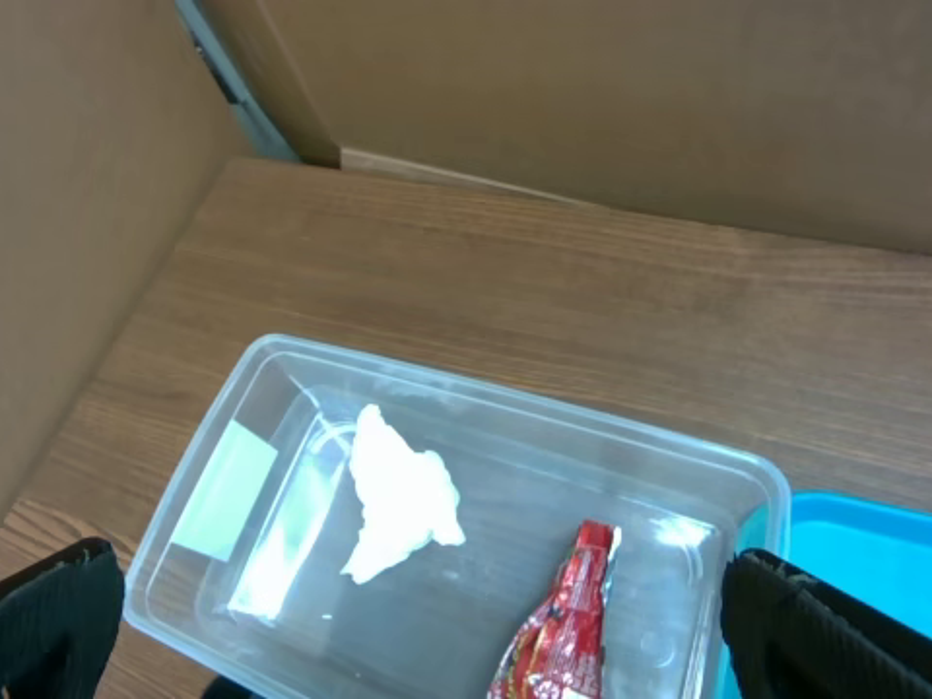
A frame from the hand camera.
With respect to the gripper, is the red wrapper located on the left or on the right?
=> Right
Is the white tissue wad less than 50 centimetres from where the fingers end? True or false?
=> True
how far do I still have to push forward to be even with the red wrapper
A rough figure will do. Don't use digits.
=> Seventeen centimetres
